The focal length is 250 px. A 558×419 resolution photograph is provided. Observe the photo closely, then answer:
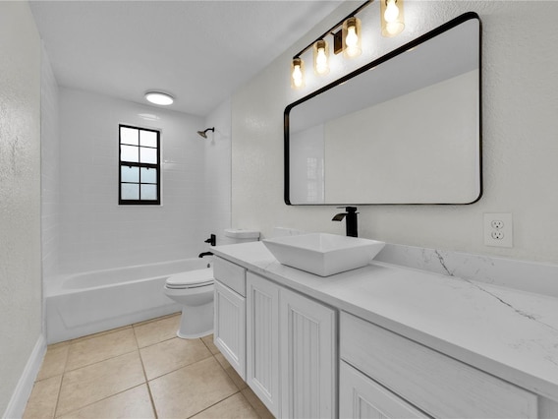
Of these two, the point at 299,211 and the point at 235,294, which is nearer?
the point at 235,294

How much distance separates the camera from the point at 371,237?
137 cm

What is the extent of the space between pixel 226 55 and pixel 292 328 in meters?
2.10

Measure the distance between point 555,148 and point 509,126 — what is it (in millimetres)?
154

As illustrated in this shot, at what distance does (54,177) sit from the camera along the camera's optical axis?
2465mm

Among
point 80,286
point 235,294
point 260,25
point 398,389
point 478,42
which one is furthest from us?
point 80,286

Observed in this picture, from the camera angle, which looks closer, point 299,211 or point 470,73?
point 470,73

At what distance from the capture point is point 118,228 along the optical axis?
3.02m

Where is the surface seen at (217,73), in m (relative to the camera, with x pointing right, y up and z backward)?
(-0.57, 1.27, -2.39)

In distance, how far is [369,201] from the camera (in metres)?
1.38

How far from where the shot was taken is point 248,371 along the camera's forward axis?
1.31 m

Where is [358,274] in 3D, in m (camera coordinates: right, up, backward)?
(0.33, -0.27, -1.06)

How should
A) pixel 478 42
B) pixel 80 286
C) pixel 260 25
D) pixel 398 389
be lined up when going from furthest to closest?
pixel 80 286, pixel 260 25, pixel 478 42, pixel 398 389

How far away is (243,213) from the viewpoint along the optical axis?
258cm

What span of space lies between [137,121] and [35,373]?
256cm

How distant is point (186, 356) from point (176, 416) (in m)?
0.54

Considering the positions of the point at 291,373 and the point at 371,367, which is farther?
the point at 291,373

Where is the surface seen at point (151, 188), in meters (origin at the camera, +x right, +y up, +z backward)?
(-1.62, 0.27, -3.29)

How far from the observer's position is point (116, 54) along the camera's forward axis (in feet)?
6.92

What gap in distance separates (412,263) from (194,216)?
9.71ft

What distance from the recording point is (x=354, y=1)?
1.46 metres

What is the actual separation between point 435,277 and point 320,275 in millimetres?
459

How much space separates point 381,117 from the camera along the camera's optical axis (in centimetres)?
132
